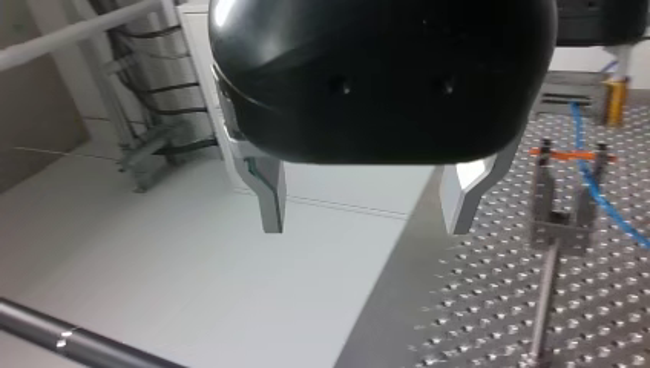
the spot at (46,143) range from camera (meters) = 2.44
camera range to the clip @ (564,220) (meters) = 0.26
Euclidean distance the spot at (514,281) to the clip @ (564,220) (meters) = 0.15
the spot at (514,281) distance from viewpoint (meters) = 0.39
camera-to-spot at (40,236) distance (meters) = 1.86
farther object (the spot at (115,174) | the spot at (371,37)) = spot at (115,174)
